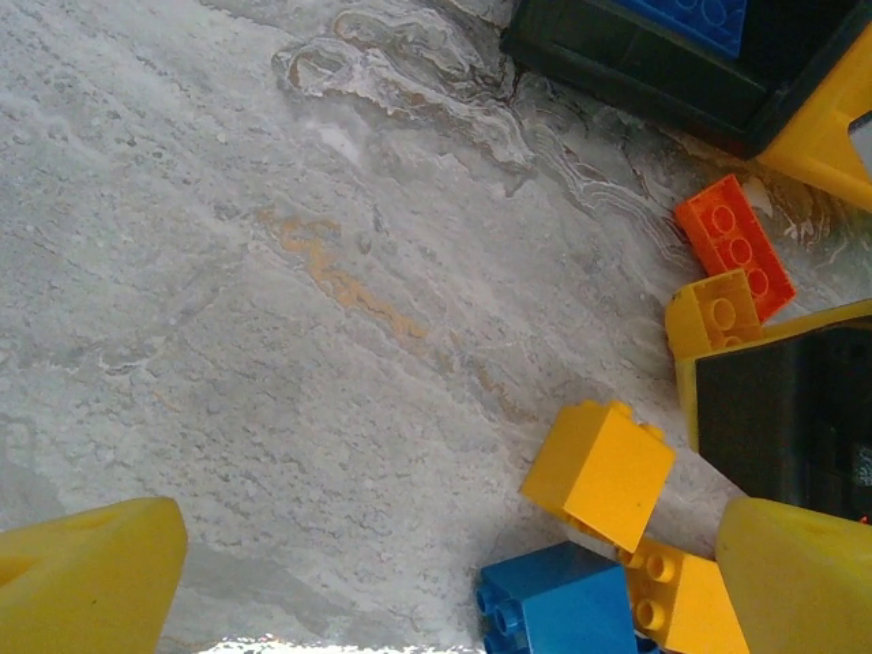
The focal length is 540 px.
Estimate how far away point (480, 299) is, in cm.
20.5
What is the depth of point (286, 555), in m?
0.171
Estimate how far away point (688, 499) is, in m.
0.225
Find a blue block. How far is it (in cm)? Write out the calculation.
Location: (552, 600)
Edge pixels: (477, 597), (627, 597)
Size in pixels = 627 - 477 = 150 px
Physical size ≈ 4.9 cm
Distance = focal length · physical size / size in pixels = 540 · 4.9 / 150 = 17.6 cm
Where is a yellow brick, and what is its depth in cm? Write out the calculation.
Location: (597, 476)
Edge pixels: (574, 525), (632, 410)
Size in pixels = √((632 - 574)² + (525 - 410)²) = 129 px
Physical size ≈ 4.4 cm
Distance = focal length · physical size / size in pixels = 540 · 4.4 / 129 = 18.4 cm
